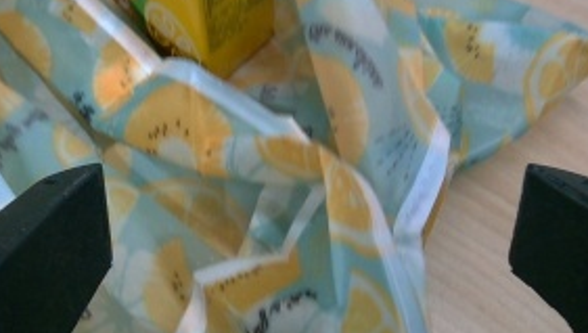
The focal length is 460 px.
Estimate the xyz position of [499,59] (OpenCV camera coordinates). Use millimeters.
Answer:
(80, -42, 180)

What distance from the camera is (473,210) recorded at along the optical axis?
0.182 m

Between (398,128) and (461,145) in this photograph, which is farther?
(461,145)

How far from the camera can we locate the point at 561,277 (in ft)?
0.278

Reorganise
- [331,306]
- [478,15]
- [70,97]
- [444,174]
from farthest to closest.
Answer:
[478,15]
[70,97]
[444,174]
[331,306]

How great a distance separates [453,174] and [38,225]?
0.159 m

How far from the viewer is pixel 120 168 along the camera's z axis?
16.2cm

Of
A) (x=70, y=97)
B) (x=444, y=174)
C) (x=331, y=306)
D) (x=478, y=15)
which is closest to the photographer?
(x=331, y=306)

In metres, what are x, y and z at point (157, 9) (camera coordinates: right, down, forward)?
(-0.054, -0.062, 0.174)

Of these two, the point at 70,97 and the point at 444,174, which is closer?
the point at 444,174

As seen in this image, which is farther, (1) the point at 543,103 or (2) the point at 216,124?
(1) the point at 543,103

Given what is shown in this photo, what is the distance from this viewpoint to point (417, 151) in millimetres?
133

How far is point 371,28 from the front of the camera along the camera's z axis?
13.4cm

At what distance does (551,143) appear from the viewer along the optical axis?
19.9 cm

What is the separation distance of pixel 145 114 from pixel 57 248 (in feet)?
0.294

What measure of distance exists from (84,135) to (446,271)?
145 mm

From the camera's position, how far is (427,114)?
143mm

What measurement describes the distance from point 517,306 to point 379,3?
117mm

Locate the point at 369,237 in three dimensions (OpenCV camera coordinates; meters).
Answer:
(0.018, 0.017, 0.113)

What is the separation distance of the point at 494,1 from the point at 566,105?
5.7cm

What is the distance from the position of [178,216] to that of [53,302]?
0.087 metres

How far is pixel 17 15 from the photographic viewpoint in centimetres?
18.0

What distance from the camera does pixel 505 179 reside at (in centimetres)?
19.0
